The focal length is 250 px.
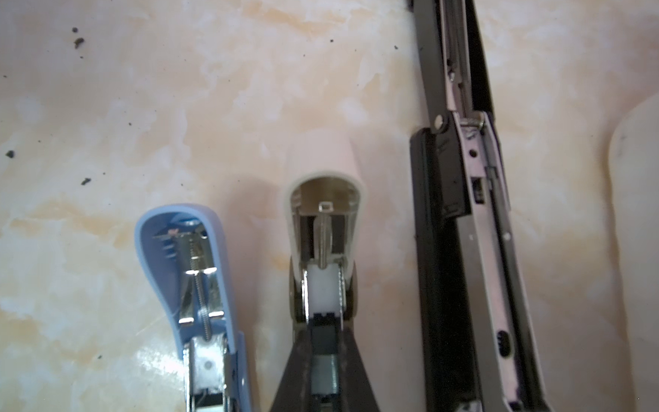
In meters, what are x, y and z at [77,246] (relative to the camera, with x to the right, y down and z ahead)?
(-0.123, 0.018, 0.118)

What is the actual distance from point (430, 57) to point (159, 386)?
0.194 meters

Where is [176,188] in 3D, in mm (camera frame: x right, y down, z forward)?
(-79, -8, 126)

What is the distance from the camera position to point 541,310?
0.128 metres

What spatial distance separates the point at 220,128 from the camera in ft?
0.437

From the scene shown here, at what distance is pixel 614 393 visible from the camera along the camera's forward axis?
12.4 cm

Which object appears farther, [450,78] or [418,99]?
[418,99]

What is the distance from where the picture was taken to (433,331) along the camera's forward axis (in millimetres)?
117

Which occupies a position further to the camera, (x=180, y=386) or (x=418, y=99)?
(x=418, y=99)

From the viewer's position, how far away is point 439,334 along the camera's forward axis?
11.4cm

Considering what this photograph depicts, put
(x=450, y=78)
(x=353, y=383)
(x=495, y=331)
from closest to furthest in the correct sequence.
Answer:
1. (x=353, y=383)
2. (x=495, y=331)
3. (x=450, y=78)

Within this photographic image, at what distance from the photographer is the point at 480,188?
0.109 m

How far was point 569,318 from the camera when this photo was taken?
0.421 ft

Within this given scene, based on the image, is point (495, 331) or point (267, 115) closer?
point (495, 331)

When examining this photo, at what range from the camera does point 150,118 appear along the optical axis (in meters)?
0.131

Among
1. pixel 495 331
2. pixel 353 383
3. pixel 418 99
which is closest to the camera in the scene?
pixel 353 383

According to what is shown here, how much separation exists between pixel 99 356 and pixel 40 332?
29 mm

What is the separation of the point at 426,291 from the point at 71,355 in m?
0.164

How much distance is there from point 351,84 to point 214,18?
9.0 centimetres

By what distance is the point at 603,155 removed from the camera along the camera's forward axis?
14.5cm

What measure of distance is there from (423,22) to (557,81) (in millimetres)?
90

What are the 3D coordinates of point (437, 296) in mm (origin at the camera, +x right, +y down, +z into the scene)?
(49, 38, 117)

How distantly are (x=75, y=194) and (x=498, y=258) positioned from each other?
198 mm
